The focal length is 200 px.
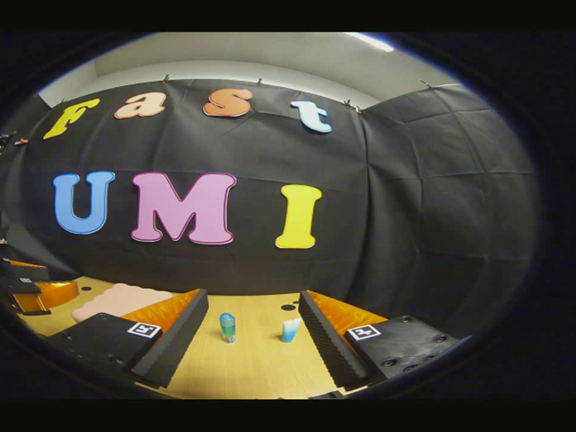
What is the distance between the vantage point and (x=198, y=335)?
402mm

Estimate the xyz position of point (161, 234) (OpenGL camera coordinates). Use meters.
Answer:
(-0.427, -0.070, -0.544)

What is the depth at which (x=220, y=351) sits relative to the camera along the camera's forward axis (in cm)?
35.0

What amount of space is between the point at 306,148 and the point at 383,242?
0.61 metres

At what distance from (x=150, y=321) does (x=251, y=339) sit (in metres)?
0.50

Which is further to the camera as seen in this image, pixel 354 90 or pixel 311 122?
pixel 354 90

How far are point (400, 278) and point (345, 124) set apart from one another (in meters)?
0.93

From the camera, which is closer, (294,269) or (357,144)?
(294,269)

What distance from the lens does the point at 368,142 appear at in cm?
98.9

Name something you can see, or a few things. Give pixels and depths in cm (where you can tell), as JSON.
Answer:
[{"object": "pink placemat", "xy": [117, 300]}, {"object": "blue bottle", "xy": [227, 327], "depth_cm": 36.1}, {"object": "counter", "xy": [252, 372]}, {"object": "tube", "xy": [290, 330], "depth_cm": 40.4}]

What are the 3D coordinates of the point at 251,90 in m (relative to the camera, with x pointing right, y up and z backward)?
(-0.140, 0.699, -0.728)

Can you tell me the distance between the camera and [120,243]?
1.580 ft

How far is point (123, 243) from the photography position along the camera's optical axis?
1.600 feet

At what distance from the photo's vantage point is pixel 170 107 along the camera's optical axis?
1.801ft

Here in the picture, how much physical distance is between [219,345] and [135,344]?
0.49 metres

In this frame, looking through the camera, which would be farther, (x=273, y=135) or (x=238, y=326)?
(x=273, y=135)

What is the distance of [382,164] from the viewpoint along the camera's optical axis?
0.91 m

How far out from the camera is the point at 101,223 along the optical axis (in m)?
0.44
